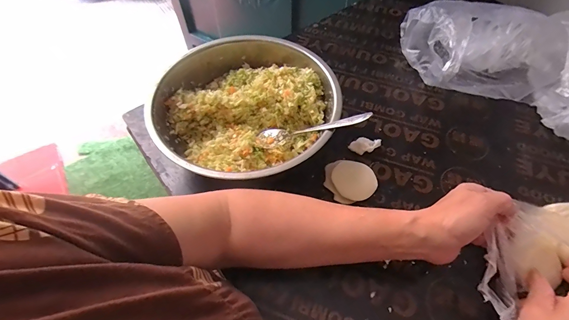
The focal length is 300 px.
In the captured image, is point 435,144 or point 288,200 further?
point 435,144

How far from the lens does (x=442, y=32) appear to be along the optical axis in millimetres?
410

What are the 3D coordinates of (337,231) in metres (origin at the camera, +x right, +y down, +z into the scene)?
(0.053, 0.071, 0.301)

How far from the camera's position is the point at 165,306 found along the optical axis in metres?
0.19

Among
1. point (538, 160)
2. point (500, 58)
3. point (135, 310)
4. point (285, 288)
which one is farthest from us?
point (500, 58)

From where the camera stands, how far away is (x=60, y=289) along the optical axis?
6.25 inches

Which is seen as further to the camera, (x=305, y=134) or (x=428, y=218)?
(x=305, y=134)

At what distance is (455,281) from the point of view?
353mm

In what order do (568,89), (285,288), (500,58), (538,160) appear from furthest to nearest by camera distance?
(500,58), (538,160), (568,89), (285,288)

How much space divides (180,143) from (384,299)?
1.088 feet

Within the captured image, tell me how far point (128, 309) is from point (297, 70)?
0.37 m

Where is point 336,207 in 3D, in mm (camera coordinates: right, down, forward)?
(56, 51, 323)

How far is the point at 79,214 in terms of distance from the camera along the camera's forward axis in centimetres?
19.6

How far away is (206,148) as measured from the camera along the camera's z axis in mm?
426

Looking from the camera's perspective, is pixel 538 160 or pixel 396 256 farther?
pixel 538 160

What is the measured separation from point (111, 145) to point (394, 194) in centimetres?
133.9

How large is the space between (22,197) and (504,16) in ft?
2.03

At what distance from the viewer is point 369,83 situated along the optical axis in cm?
53.0

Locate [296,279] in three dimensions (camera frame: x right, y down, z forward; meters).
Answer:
(0.014, 0.141, 0.357)

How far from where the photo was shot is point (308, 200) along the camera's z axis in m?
0.33

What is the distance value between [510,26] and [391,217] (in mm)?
390

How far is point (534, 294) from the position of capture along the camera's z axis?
30.1 centimetres

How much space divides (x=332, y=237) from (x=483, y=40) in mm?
438
